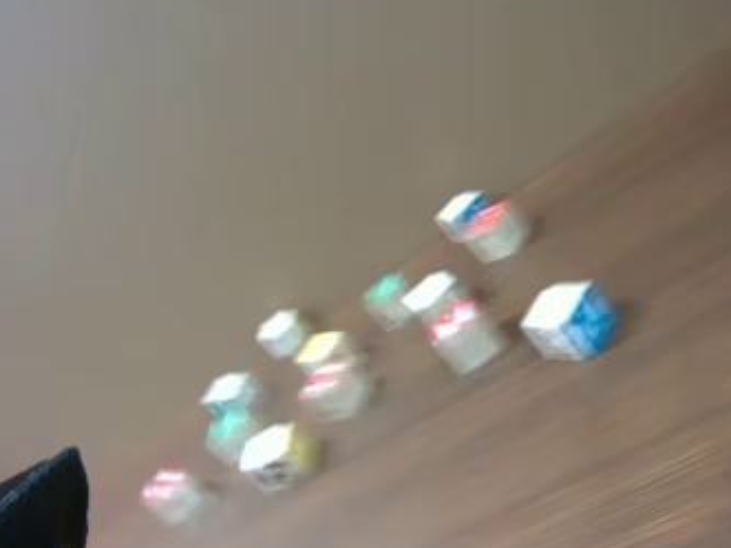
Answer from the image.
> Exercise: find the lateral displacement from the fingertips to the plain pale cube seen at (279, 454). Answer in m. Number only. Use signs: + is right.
-0.106
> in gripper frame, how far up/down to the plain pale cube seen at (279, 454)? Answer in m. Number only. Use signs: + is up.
-0.267
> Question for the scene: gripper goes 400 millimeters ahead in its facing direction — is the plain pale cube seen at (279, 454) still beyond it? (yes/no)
no
